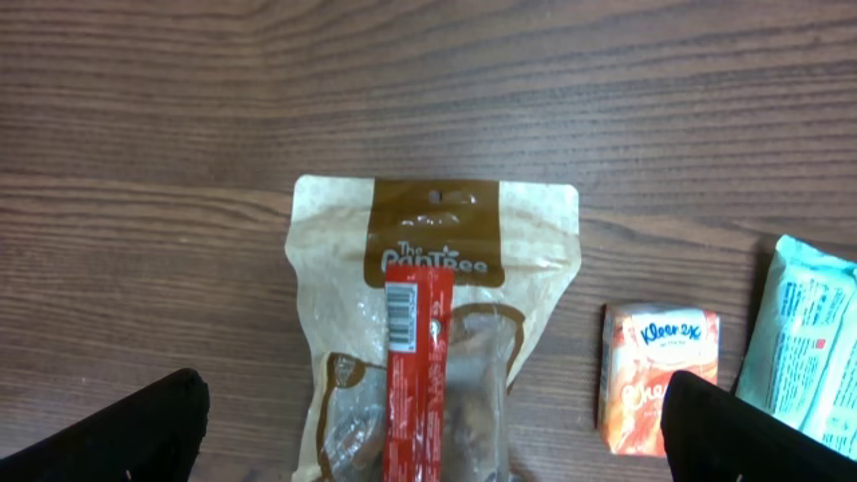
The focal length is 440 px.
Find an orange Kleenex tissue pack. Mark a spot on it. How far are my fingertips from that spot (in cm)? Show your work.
Where the fingertips would meet: pixel (425, 395), depth ≈ 9.5 cm
Orange Kleenex tissue pack: pixel (662, 336), depth ≈ 21.7 cm
Forward = object depth - fingertip depth = 21.7 - 9.5 = 12.2 cm
Right of the fingertips ≈ 11.7 cm
Down from the fingertips ≈ 1.4 cm
Straight-line distance = sqrt(forward^2 + right^2 + down^2) = sqrt(12.2^2 + 11.7^2 + 1.4^2) = 17.0 cm
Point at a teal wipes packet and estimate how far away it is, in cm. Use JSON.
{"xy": [798, 374], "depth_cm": 21.7}
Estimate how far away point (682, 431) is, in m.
0.082
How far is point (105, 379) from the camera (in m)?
0.252
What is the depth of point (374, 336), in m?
0.218
